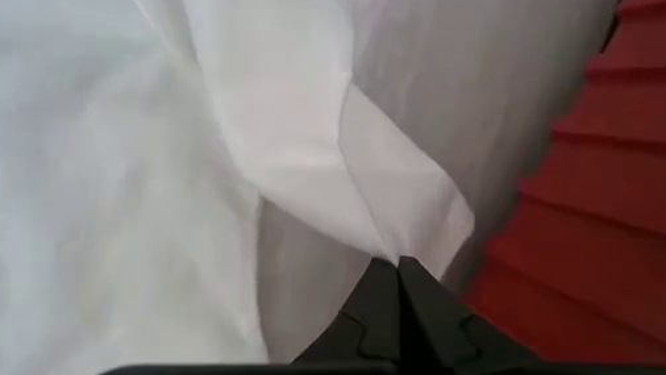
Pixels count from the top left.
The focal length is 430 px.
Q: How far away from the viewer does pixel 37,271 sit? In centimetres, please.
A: Roughly 14.4 cm.
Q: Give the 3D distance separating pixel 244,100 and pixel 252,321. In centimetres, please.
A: Looks like 8.9 cm.
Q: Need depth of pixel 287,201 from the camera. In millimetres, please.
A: I'd say 164 mm.
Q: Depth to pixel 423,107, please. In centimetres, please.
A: 18.8 cm.
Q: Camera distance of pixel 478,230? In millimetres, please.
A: Close to 215 mm.
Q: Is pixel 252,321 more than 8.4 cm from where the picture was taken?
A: yes
